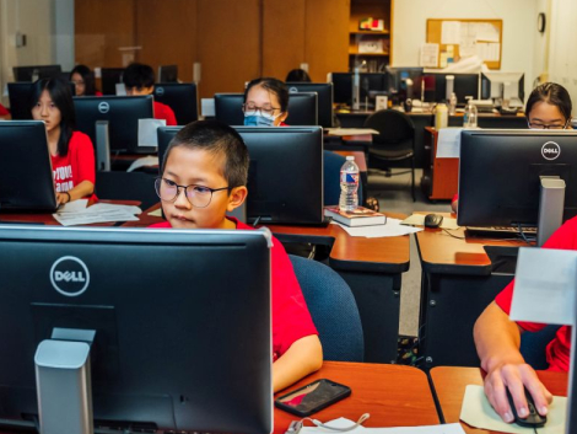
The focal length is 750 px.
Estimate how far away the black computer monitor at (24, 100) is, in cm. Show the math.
Opposite edges: (22, 81), (22, 120)
Physical size ≈ 30.0 cm
Size in pixels = 120 - 81 = 39 px
Depth = focal length · physical size / size in pixels = 750 · 30.0 / 39 = 576.9 cm
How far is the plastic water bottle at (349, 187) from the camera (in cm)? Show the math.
Opposite edges: (350, 156), (348, 212)
Physical size ≈ 24.0 cm
Size in pixels = √((350 - 348)² + (212 - 156)²) = 56 px
Depth = focal length · physical size / size in pixels = 750 · 24.0 / 56 = 321.4 cm
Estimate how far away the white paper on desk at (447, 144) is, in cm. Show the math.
Opposite edges: (449, 127), (449, 158)
Physical size ≈ 10.5 cm
Size in pixels = 158 - 127 = 31 px
Depth = focal length · physical size / size in pixels = 750 · 10.5 / 31 = 254.0 cm
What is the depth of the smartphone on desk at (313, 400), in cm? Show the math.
Opposite edges: (283, 410), (343, 384)
Physical size ≈ 12.3 cm
Size in pixels = √((343 - 283)² + (410 - 384)²) = 65 px
Depth = focal length · physical size / size in pixels = 750 · 12.3 / 65 = 141.9 cm
